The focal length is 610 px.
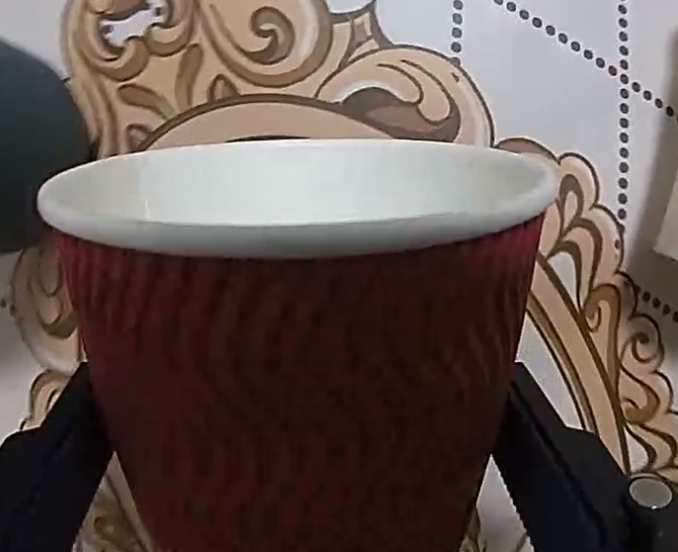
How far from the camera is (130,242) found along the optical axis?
67mm

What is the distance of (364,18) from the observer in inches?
7.00

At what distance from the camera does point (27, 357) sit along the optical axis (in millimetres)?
194

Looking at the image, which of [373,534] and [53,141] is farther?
[53,141]

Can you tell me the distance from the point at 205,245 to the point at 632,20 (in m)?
0.176

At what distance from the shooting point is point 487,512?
0.190 metres

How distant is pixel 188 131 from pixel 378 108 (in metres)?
0.060

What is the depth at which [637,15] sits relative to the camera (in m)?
0.172

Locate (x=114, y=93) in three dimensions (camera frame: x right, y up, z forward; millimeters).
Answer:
(-74, 59, 184)

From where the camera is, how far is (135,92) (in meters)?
0.184

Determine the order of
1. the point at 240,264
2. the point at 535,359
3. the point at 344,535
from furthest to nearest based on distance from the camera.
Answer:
the point at 535,359, the point at 344,535, the point at 240,264

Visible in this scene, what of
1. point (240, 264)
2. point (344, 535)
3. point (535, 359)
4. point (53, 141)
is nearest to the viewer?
point (240, 264)

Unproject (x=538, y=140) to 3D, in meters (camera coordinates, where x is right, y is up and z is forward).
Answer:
(0.062, 0.041, 0.178)

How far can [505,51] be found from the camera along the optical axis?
17.7cm

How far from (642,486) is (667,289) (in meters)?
0.124

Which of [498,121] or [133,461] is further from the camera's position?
[498,121]

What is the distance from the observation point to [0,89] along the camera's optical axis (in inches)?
5.34

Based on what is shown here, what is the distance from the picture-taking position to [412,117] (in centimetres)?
18.0

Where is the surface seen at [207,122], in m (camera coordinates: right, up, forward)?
(-0.041, 0.048, 0.183)

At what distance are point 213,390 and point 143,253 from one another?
0.062 ft

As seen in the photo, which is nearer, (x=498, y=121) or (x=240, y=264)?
(x=240, y=264)

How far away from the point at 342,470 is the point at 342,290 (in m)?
0.028
